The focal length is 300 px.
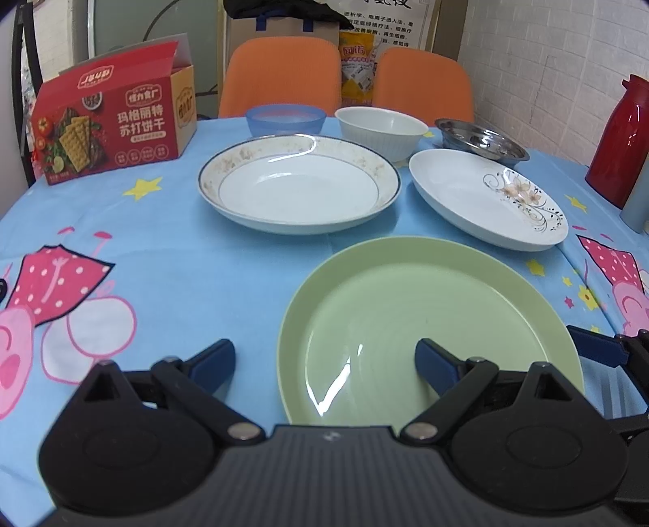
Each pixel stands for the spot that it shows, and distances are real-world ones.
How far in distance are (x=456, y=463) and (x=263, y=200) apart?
24.5 centimetres

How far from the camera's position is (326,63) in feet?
2.38

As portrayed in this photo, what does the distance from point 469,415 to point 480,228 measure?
0.575ft

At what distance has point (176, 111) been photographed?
11.35 inches

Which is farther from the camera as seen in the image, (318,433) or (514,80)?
(514,80)

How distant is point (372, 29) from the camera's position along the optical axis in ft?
3.30

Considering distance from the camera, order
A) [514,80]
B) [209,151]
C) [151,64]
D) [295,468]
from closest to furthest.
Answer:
[295,468] → [151,64] → [209,151] → [514,80]

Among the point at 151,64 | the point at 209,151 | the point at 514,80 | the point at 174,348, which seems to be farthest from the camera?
the point at 514,80

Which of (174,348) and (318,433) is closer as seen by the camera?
(318,433)

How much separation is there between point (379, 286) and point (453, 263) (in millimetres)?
59

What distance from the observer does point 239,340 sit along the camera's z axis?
0.513ft

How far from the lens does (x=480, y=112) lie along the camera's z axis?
102.0 centimetres

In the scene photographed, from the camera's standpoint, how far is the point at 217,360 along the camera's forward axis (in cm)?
12.0

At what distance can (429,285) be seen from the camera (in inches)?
7.75

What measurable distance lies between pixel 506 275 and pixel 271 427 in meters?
0.18

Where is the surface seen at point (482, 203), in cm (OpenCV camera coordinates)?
(16.1, -7.2, 29.7)

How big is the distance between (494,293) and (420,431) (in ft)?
0.54

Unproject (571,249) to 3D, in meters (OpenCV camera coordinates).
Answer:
(0.250, -0.021, 0.248)

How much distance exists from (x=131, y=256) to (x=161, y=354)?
0.317 feet

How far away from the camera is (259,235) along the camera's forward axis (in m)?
0.22

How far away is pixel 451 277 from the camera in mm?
203

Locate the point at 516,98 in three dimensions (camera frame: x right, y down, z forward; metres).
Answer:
(0.629, -0.595, 0.787)

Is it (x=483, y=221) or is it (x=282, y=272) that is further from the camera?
(x=483, y=221)
